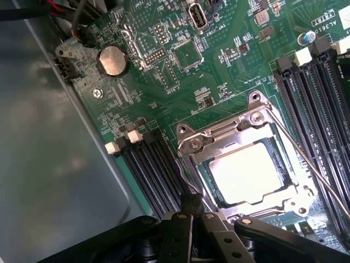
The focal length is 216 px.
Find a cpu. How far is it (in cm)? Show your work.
Pixel: (249, 174)
Edge pixels: (218, 188), (274, 165)
Size in the image = sqrt((274 - 218)^2 + (188 - 165)^2) = 61 px
Real size: about 4.3 cm
Distance = focal length * real size / size in the image = 216 * 4.3 / 61 = 15.2 cm
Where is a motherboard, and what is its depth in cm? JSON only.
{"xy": [219, 71], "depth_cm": 14.6}
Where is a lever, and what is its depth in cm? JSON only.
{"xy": [311, 167], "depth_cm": 13.0}
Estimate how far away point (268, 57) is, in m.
0.138
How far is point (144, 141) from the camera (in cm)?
15.3
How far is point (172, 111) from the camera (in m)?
0.159
